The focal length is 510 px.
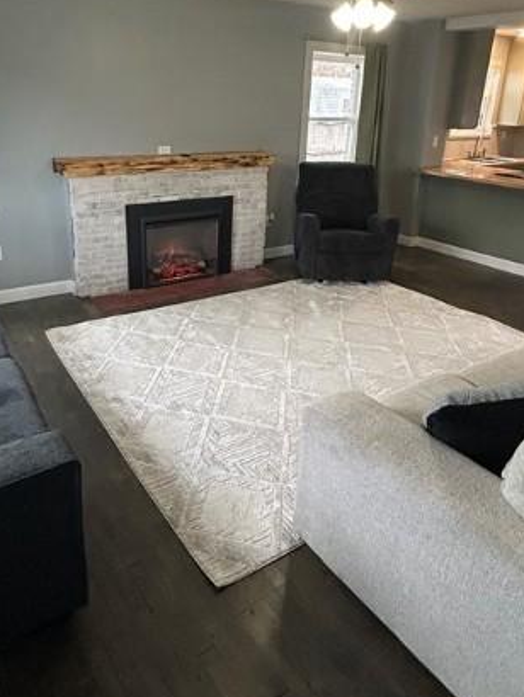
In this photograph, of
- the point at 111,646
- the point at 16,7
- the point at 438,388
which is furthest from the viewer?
the point at 16,7

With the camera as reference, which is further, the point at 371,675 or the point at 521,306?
the point at 521,306

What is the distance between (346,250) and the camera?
4436 millimetres

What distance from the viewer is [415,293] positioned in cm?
448

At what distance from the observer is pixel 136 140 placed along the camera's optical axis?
4004 millimetres

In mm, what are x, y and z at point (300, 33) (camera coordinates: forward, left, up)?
(4462, -351, 3000)

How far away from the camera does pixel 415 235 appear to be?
595 cm

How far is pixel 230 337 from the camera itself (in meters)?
3.50

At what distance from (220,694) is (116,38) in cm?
408

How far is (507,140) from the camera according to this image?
664cm

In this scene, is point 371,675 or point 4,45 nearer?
point 371,675

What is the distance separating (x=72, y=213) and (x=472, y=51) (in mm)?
4405

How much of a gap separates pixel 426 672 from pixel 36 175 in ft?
12.4

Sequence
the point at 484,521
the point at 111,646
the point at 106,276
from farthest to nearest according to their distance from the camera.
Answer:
the point at 106,276 → the point at 111,646 → the point at 484,521

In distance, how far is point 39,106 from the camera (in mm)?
3479

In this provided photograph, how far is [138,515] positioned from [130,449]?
0.41m

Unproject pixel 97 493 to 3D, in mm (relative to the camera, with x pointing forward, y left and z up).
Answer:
(2173, 699, -585)

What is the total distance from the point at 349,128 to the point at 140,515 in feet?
15.4

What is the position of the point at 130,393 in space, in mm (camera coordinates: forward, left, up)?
(2818, 743, -222)

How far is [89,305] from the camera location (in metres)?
3.93

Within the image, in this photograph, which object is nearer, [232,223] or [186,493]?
[186,493]

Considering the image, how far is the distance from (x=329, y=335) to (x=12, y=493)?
8.43 ft

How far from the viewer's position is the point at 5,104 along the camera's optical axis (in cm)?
335
